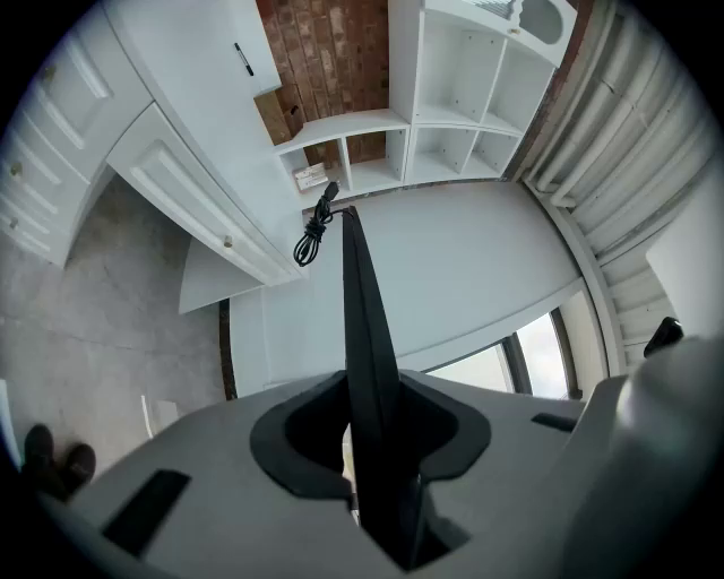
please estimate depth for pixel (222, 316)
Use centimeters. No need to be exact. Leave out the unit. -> 107
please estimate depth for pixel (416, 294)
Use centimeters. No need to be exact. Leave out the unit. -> 92
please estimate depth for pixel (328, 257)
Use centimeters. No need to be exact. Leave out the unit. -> 101
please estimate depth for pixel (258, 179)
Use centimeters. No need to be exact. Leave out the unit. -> 36
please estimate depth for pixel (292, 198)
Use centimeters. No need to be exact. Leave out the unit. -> 65
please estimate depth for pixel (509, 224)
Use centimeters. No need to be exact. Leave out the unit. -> 108
